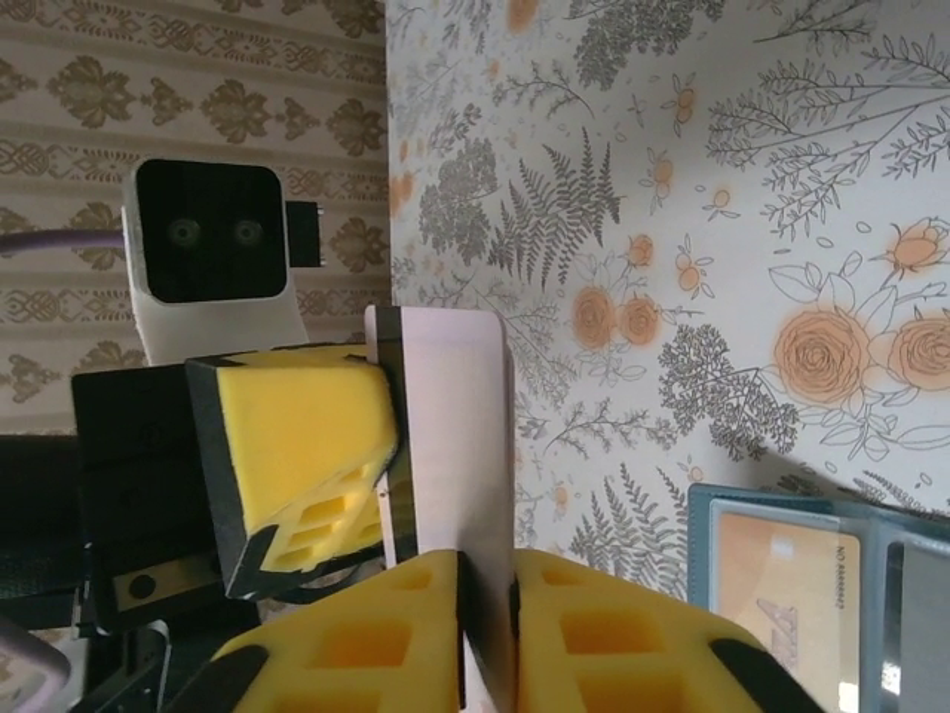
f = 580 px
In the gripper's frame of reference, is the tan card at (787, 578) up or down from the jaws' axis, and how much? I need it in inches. Down: 4.5 in.
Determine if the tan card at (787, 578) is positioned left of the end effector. No.
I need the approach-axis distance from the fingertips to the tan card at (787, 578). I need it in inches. 4.2 in.
